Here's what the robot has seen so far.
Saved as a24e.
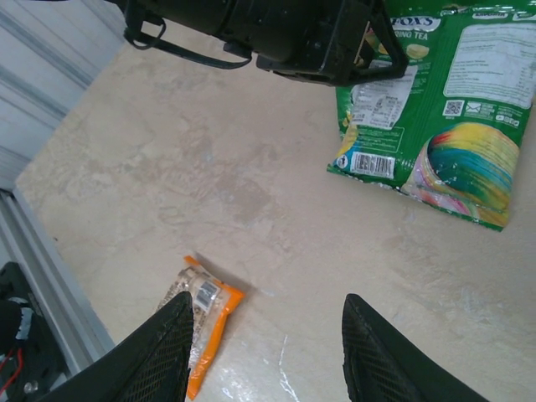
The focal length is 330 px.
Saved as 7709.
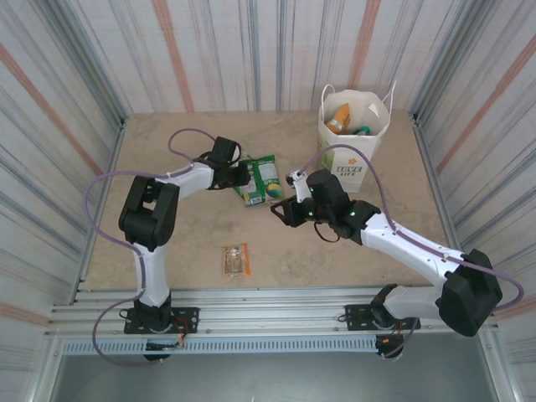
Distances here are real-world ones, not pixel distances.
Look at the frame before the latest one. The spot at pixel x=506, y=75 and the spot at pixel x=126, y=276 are 15.3 inches apart.
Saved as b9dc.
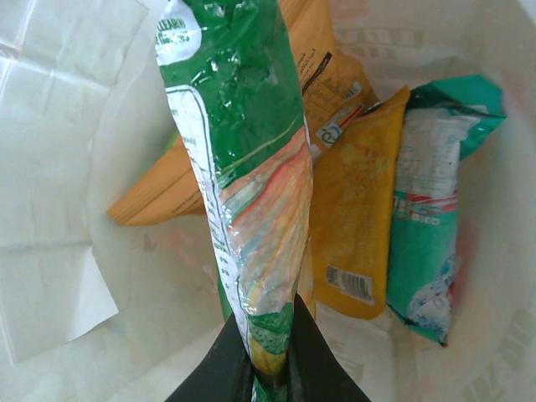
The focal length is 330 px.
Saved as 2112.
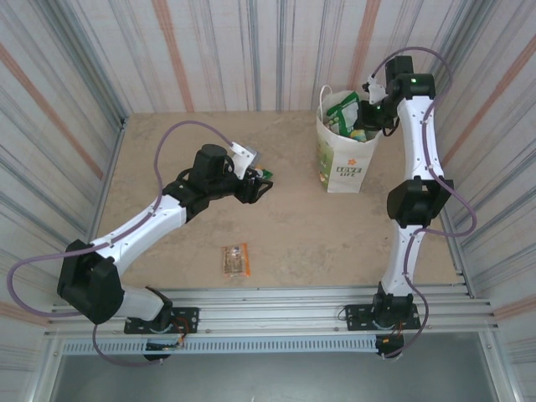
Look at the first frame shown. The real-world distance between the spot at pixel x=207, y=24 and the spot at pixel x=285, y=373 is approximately 9.9 inches.
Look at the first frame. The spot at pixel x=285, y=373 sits 10.0 inches from the camera.
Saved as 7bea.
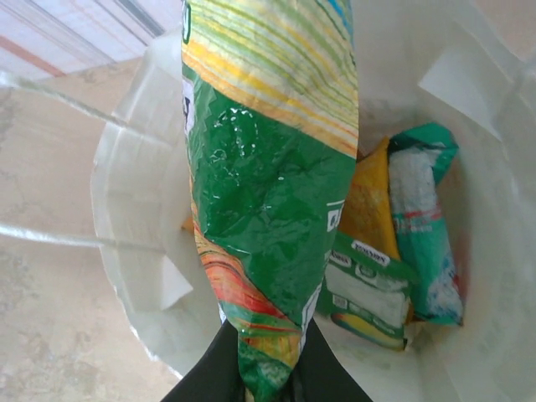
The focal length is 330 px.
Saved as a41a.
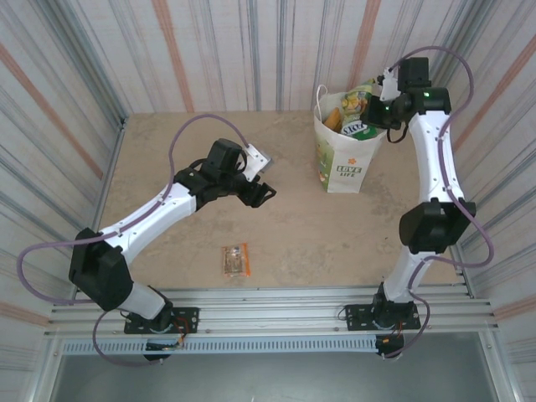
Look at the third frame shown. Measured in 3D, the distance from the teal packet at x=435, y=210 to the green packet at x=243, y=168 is 5.9 inches.
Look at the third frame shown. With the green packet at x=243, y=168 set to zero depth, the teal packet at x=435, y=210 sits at 4.6 inches.
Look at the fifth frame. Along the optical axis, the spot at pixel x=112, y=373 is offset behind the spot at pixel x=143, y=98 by 11.0 inches.
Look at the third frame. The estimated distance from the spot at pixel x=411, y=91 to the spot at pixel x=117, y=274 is 8.0 inches.
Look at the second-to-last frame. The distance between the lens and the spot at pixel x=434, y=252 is 8.7 inches.
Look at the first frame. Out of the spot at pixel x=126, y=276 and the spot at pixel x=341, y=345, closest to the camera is the spot at pixel x=341, y=345.
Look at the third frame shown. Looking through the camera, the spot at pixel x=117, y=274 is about 6.4 inches away.
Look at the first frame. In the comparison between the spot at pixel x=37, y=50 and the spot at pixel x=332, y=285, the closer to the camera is the spot at pixel x=332, y=285.
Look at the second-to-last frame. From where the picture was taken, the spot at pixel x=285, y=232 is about 2.7 inches away.
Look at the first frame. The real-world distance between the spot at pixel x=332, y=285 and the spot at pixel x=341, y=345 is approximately 1.8 inches.
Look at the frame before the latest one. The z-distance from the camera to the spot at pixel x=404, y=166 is 10.1 inches.
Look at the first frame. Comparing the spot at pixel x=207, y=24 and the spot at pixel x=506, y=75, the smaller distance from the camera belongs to the spot at pixel x=207, y=24.
